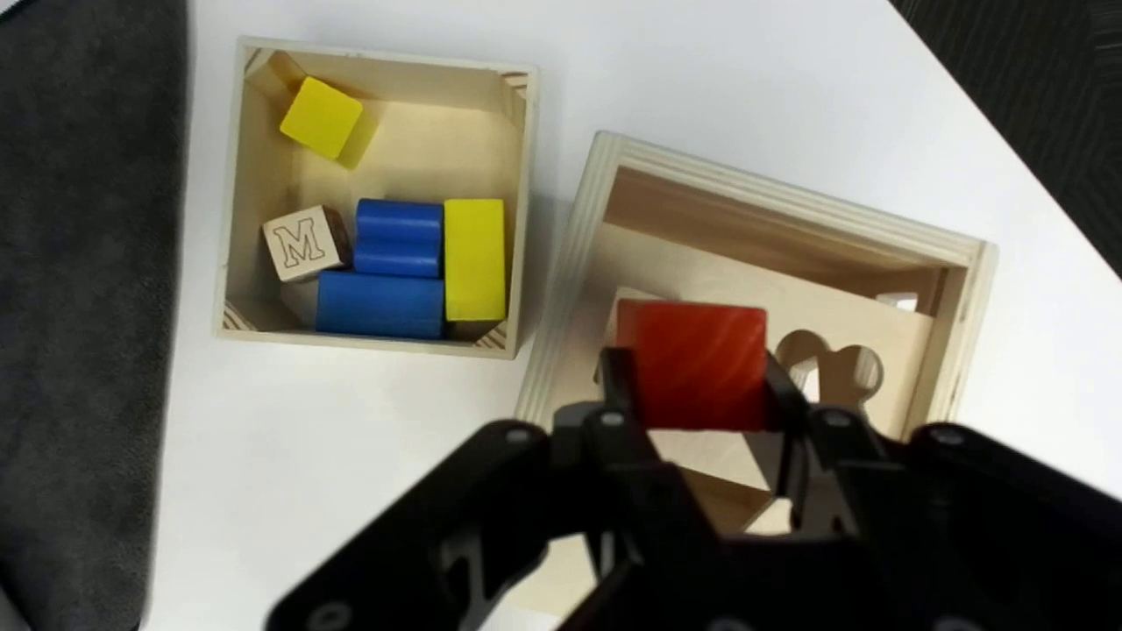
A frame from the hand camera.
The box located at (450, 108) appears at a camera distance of 0.343 meters.
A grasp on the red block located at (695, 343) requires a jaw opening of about 0.030 meters.
